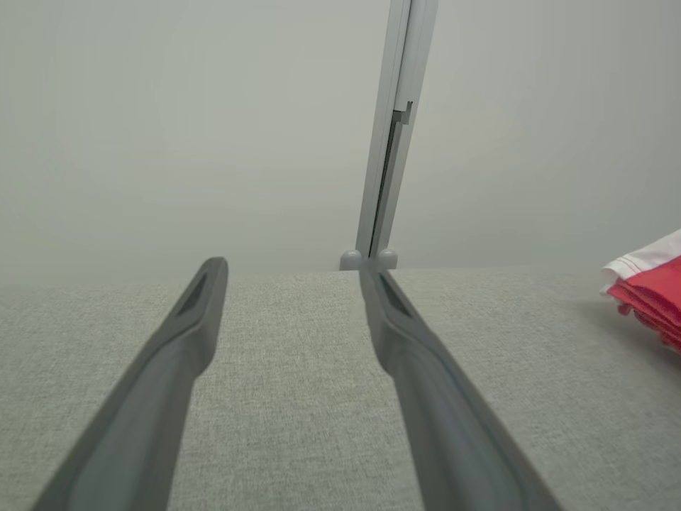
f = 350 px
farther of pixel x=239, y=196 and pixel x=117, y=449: Pixel x=239, y=196
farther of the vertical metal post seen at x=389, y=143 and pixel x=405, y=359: The vertical metal post seen at x=389, y=143
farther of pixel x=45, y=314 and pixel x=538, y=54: Pixel x=538, y=54
